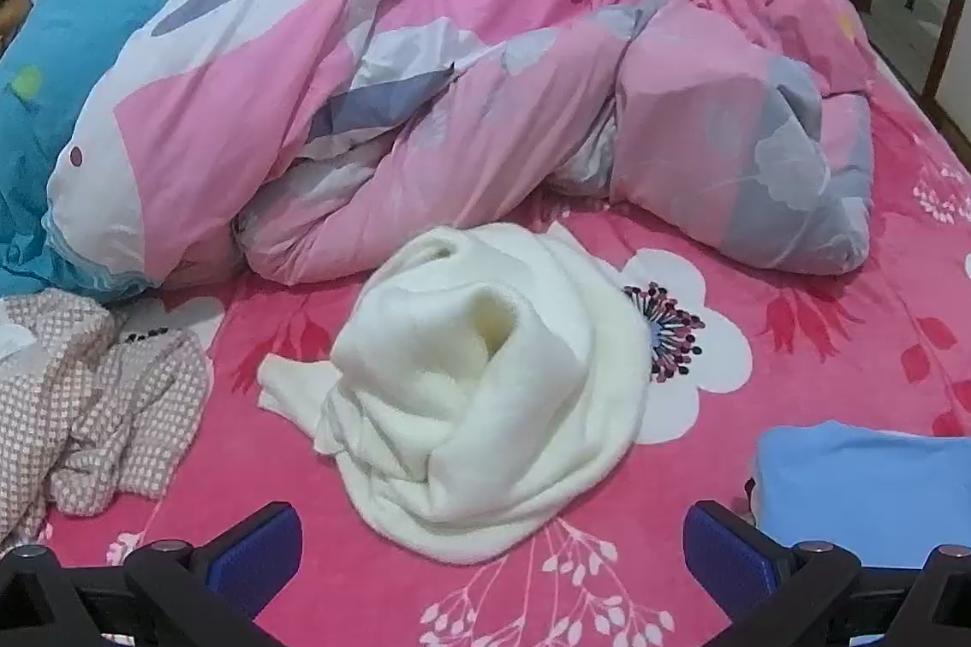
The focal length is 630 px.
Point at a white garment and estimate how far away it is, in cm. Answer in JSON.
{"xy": [479, 389], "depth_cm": 52.6}
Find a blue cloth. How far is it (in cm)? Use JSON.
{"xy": [878, 494], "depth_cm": 43.3}
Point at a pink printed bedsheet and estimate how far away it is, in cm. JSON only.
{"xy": [944, 335], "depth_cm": 63.5}
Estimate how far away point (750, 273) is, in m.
0.726
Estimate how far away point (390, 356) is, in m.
0.520
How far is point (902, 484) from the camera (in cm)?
43.5
